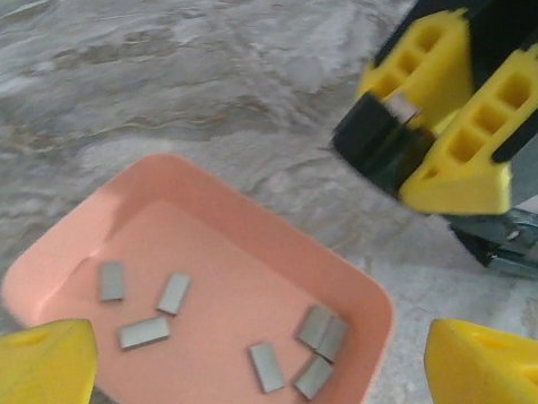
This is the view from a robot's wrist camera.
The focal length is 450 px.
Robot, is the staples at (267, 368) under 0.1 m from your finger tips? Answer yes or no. No
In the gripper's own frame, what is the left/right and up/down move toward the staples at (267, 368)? Right: 0.005 m; down: 0.132 m
